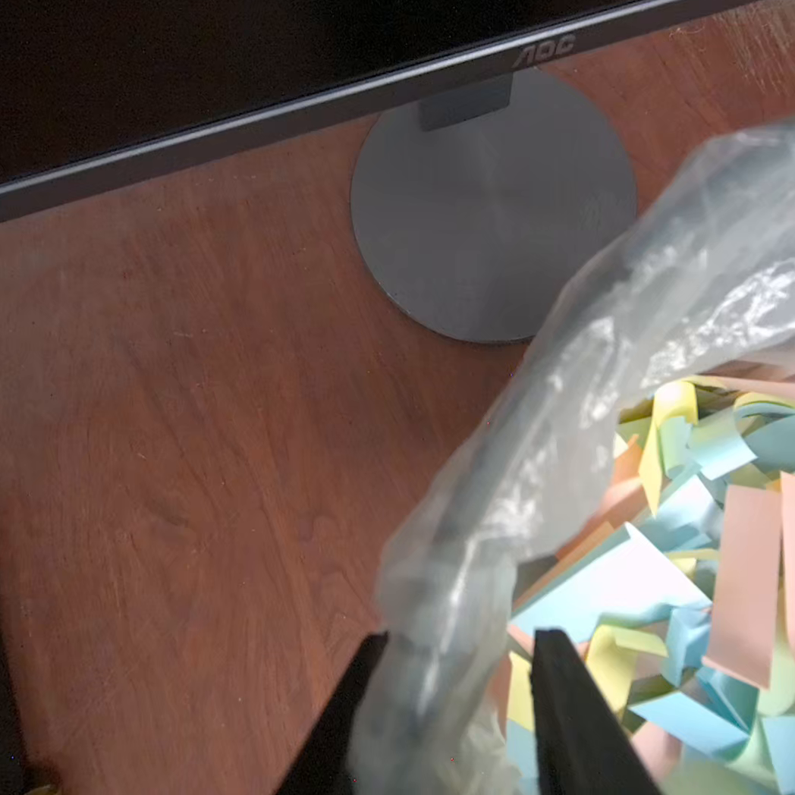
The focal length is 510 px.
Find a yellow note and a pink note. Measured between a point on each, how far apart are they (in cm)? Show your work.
Yellow note: at (614, 646), depth ≈ 18.2 cm
Pink note: at (746, 586), depth ≈ 17.0 cm
Offset across the image ≈ 4.8 cm
Depth offset = 18.2 - 17.0 = 1.2 cm
Distance = √(offset across the image² + depth offset²) = √(4.8² + 1.2²) = 4.9 cm
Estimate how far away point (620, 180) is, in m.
0.346
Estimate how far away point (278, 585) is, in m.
0.307
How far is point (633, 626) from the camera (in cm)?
18.4
